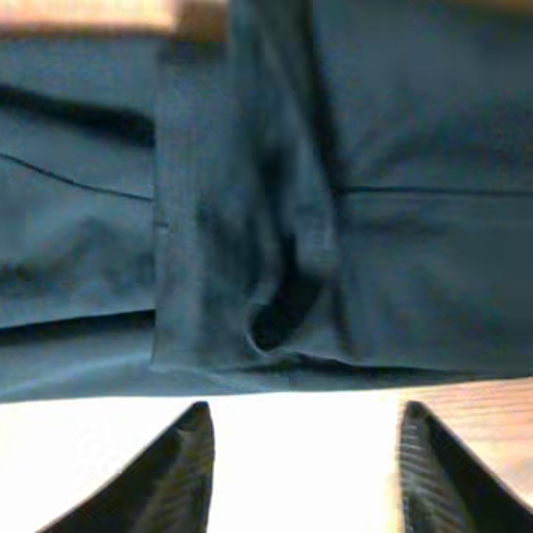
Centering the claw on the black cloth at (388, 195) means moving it 29mm to the right and 19mm up.
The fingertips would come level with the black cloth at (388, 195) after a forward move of 100mm.
